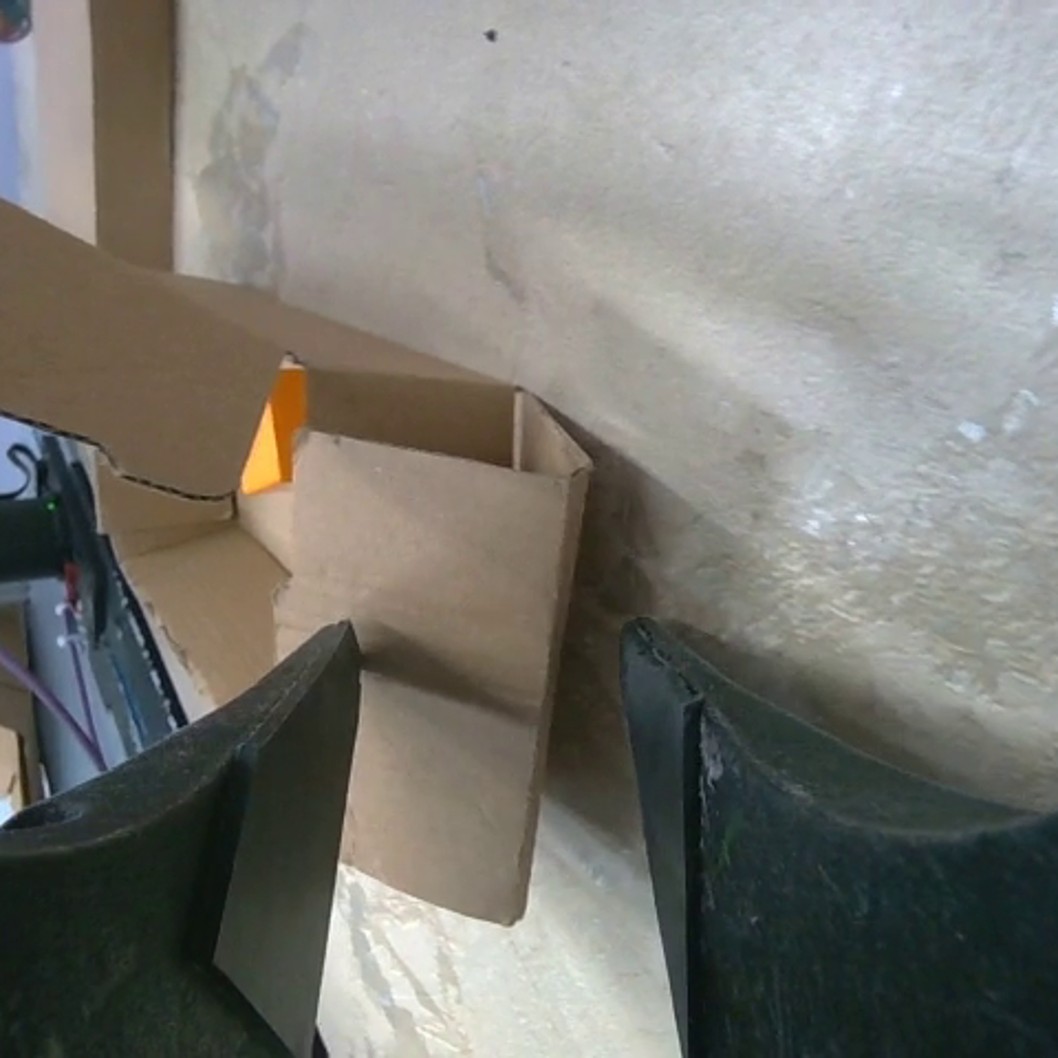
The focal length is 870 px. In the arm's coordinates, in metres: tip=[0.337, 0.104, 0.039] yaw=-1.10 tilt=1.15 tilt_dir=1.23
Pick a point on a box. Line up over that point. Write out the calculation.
Box: at (426, 519)
Where the gripper would land: (486, 632)
Offset right in the image ≈ -0.003 m
Offset up in the image ≈ 0.019 m
Image right, in the arm's axes = (cos(yaw), sin(yaw)) = (cos(-1.10), sin(-1.10)) = (0.454, -0.891)
Image up, in the arm's axes = (-sin(yaw), cos(yaw)) = (0.891, 0.454)
Move = offset right * image right + offset up * image up = -0.003 * (0.454, -0.891) + 0.019 * (0.891, 0.454) = (0.016, 0.011) m
Goal = tip + move = (0.337, 0.104) + (0.016, 0.011) = (0.353, 0.115) m
Distance to move = sqrt(0.016^2 + 0.011^2) = 0.019 m
Lined up to begin with (within 0.02 m)? 0.019 < 0.02, so yes
